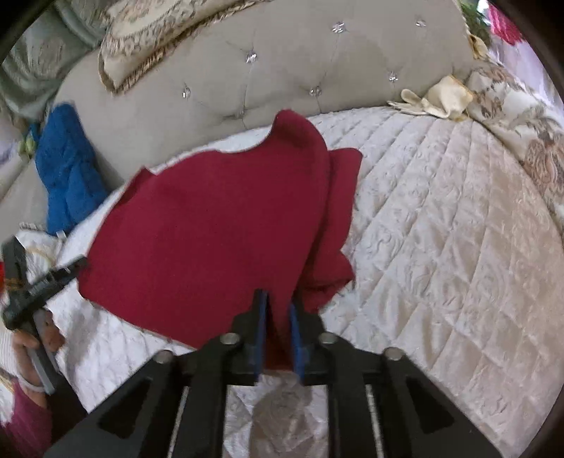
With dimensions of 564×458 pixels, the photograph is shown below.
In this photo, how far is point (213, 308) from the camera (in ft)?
0.500

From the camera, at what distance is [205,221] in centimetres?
19.7

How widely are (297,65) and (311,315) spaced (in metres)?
0.379

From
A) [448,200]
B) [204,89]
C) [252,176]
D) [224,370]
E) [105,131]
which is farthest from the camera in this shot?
[105,131]

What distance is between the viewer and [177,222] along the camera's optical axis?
0.687 feet

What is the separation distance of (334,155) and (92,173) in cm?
72.0

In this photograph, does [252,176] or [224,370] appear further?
[252,176]

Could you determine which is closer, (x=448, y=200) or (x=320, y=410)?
(x=320, y=410)

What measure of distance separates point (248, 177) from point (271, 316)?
0.148 metres

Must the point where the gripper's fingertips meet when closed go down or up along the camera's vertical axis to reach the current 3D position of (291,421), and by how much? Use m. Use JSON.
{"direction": "down", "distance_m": 0.076}

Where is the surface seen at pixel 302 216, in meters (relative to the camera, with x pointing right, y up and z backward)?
(0.022, 0.018, -0.160)

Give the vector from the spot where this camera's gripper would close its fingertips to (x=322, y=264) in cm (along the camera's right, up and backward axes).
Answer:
(3.2, 2.1, -1.4)

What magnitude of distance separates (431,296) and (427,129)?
24.5cm

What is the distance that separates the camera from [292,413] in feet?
0.338

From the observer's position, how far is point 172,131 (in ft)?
1.394

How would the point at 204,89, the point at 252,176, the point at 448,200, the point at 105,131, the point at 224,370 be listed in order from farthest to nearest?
the point at 105,131, the point at 204,89, the point at 252,176, the point at 448,200, the point at 224,370

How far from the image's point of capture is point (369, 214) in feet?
0.573

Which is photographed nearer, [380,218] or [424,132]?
[380,218]

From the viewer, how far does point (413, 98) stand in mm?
276

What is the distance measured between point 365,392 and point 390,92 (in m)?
0.442

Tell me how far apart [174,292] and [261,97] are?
1.176ft

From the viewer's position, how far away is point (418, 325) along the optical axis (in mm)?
109

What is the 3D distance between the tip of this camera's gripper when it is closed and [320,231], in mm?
60

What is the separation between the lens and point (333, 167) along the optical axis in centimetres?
18.9

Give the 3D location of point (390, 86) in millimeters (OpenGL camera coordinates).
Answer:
(214, 282, -277)

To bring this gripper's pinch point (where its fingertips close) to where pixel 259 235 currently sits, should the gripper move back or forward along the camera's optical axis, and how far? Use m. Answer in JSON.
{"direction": "forward", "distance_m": 0.039}

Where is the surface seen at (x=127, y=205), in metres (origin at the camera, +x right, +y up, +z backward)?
(-0.227, 0.055, -0.280)
